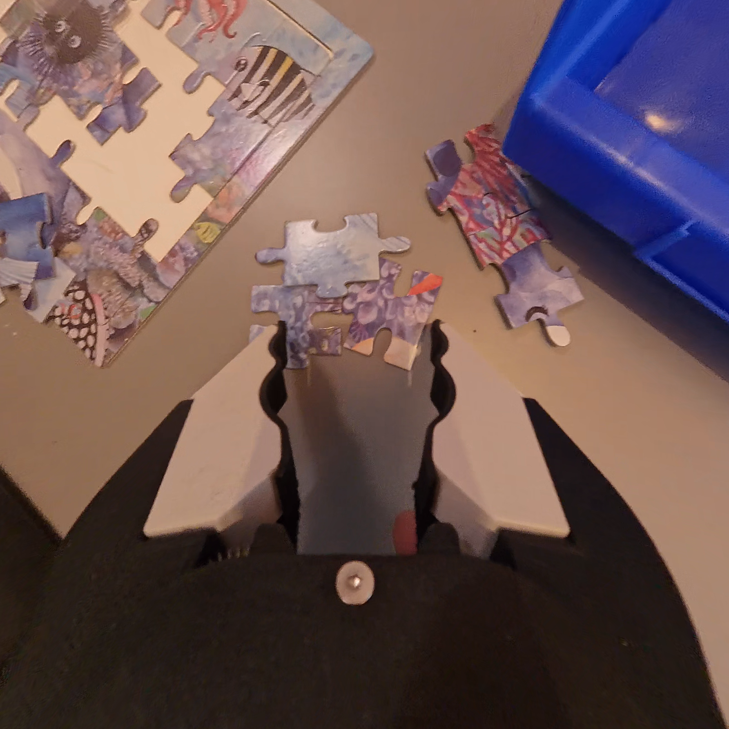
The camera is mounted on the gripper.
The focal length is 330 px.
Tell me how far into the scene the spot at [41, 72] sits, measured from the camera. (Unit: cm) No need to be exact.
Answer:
18 cm.
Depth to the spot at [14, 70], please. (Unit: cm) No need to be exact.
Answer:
18 cm.
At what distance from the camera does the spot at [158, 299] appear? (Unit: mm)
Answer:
169 mm.
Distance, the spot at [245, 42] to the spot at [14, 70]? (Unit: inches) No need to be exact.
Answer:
5 in.
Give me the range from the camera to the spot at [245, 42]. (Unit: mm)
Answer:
166 mm.
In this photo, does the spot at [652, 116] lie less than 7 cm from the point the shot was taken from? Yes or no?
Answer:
No.
